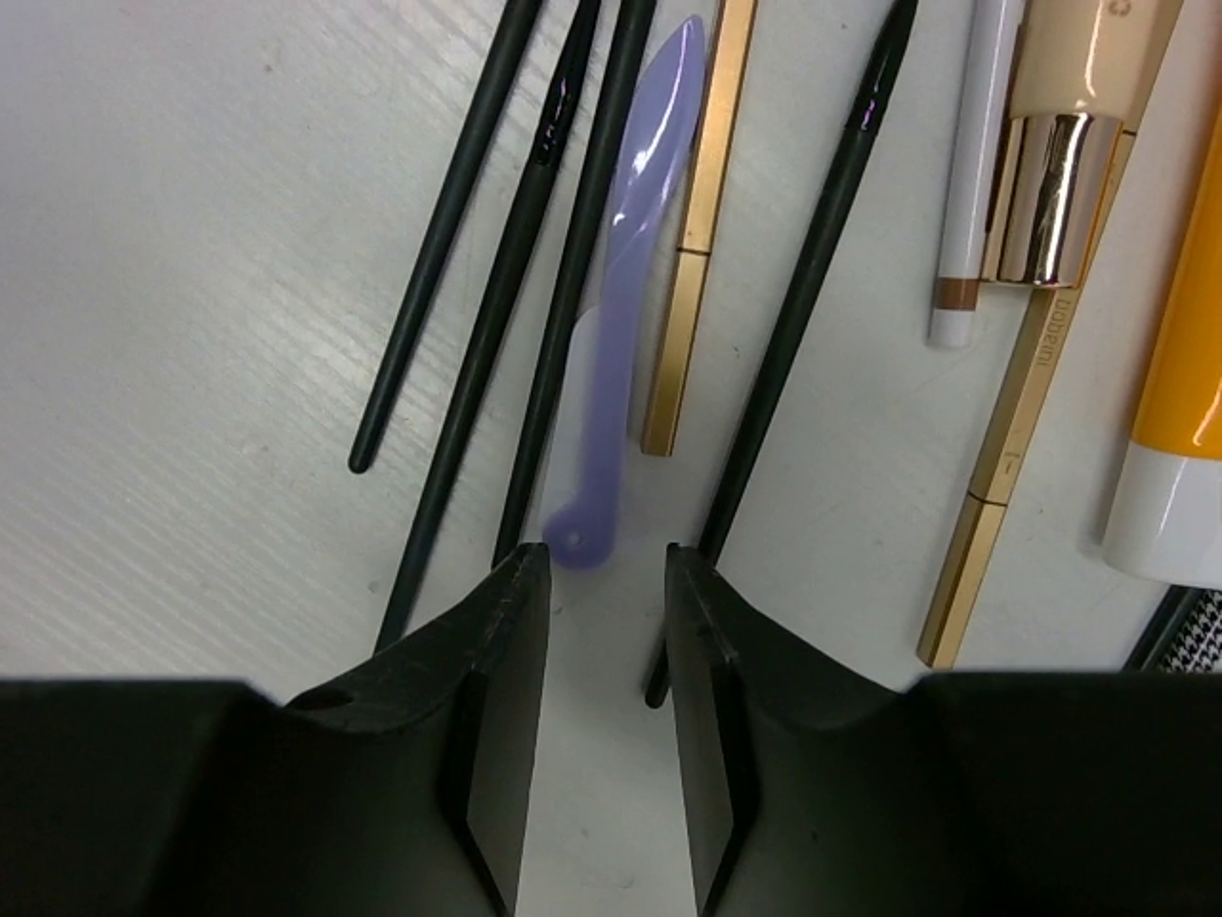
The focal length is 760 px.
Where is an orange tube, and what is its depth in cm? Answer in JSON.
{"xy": [1192, 327], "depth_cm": 14.0}
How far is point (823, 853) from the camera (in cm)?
4.8
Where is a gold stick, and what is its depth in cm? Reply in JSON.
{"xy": [694, 230], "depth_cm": 13.8}
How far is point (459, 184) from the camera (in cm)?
13.6
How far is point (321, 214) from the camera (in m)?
0.138
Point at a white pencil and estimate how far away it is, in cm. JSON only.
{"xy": [976, 172], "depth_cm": 13.7}
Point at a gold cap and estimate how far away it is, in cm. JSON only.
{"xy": [1070, 125], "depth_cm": 12.7}
